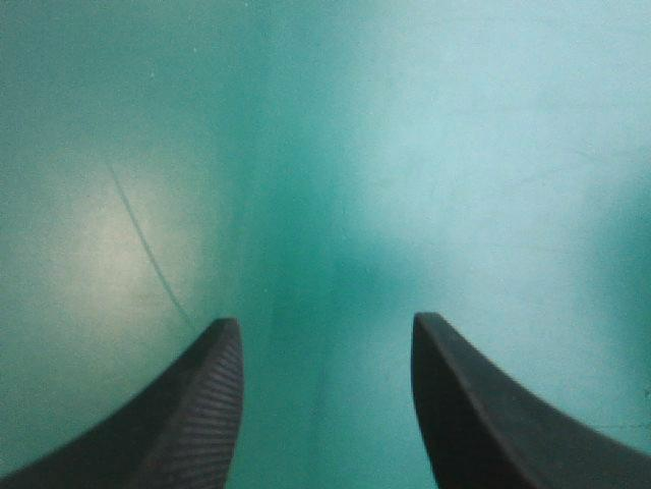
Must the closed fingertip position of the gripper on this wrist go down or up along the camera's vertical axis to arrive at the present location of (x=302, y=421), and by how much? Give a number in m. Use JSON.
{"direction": "down", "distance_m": 0.048}

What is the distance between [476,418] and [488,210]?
0.420 ft

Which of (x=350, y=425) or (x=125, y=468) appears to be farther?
(x=350, y=425)

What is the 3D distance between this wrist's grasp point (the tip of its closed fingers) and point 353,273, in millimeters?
77

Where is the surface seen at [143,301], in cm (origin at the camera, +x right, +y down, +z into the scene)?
(-7.0, 3.2, 19.9)

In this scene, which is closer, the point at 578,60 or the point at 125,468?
the point at 125,468

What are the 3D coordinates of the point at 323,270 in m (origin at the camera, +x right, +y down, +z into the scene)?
(0.001, 0.020, 0.195)

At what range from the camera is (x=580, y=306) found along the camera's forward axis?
0.634 ft

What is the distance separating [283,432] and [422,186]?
0.111 metres

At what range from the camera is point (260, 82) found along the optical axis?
19.1cm

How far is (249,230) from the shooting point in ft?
0.641

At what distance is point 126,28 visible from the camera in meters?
0.191

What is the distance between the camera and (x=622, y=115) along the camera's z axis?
18.8 cm

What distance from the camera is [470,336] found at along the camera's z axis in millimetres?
196

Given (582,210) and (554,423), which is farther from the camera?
(582,210)

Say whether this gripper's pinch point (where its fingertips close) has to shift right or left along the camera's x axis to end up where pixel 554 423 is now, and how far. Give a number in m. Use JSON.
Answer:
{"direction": "right", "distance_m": 0.032}

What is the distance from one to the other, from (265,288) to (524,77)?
4.95 inches

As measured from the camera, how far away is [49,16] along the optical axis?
0.192 meters

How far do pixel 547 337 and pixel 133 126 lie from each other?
0.178 meters

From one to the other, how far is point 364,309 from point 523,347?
63 mm

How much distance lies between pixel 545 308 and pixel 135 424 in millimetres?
164

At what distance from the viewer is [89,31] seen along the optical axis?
0.629 feet

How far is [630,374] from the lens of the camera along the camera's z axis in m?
0.194

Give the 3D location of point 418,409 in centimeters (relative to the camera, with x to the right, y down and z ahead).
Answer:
(2.2, 4.3, 11.4)

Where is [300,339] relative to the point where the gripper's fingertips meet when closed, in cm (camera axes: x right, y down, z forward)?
(-1.0, 1.6, 7.8)
